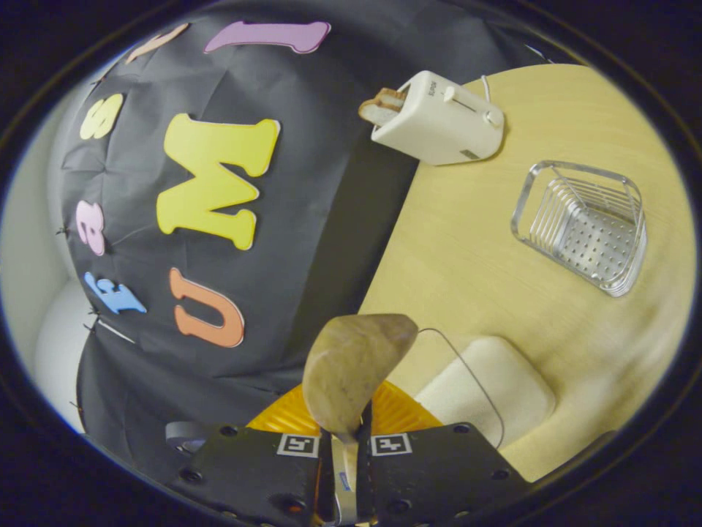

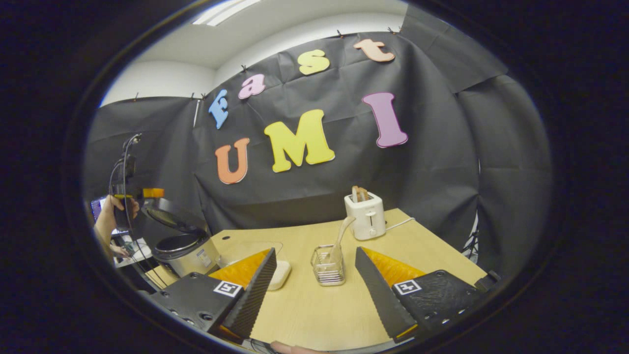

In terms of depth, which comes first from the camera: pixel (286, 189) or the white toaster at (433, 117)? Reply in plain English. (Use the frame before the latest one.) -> Between pixel (286, 189) and the white toaster at (433, 117), the lens is nearest to the white toaster at (433, 117).
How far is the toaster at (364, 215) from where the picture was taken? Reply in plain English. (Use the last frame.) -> Looking through the camera, the toaster at (364, 215) is about 537 millimeters away.
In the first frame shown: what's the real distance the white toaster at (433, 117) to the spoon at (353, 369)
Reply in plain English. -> Measured point to point, the white toaster at (433, 117) and the spoon at (353, 369) are 356 millimeters apart.
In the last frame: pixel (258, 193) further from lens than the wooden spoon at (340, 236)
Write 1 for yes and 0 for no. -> 1
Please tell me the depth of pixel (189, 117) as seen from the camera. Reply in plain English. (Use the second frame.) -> Seen from the camera, pixel (189, 117) lies at a depth of 997 millimeters.
